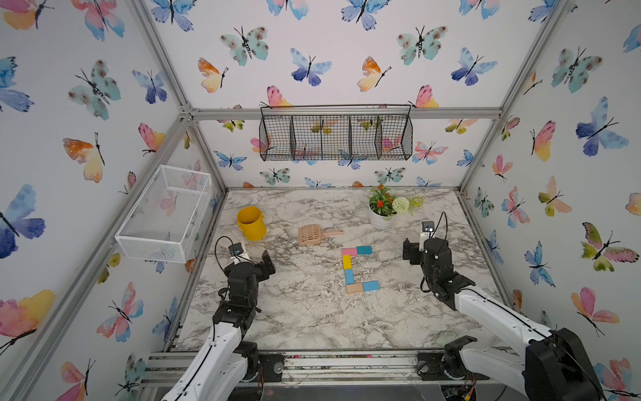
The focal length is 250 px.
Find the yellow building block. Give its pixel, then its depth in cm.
(347, 263), 97.2 cm
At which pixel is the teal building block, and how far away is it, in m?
(361, 250), 1.010 m
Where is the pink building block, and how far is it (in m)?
(351, 252), 1.006 m
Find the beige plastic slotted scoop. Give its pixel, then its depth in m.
(309, 235), 1.050 m
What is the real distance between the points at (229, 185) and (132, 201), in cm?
62.5
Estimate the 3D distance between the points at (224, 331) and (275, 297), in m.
0.35
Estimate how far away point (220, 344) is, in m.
0.53
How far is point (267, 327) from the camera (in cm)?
83.3
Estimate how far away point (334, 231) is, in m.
1.08
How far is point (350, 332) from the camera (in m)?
0.82
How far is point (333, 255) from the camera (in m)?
1.00
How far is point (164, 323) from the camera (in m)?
0.85
